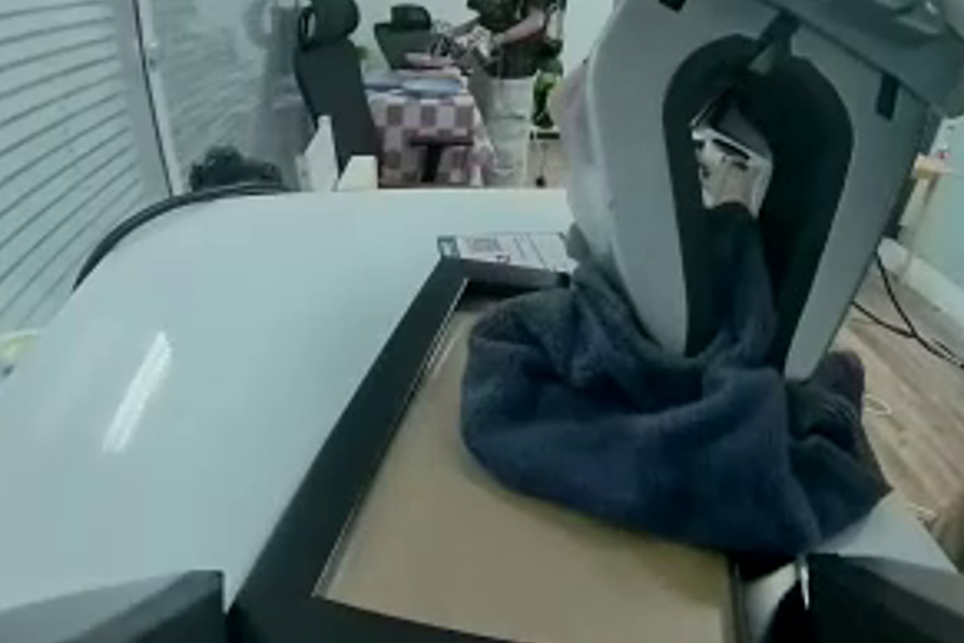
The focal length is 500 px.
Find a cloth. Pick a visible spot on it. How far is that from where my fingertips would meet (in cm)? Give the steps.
Where the fingertips would meet: pixel (553, 541), depth ≈ 11.0 cm
Cloth: pixel (700, 449), depth ≈ 10.3 cm
Forward = object depth - fingertip depth = 10.3 - 11.0 = -0.7 cm
Right of the fingertips ≈ 3.1 cm
Down from the fingertips ≈ -2.3 cm
Straight-line distance = √(forward² + right² + down²) = √((-0.7)² + 3.1² + (-2.3)²) = 3.9 cm
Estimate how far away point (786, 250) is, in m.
0.12
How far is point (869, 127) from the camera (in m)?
0.11
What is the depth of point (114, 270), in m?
0.20
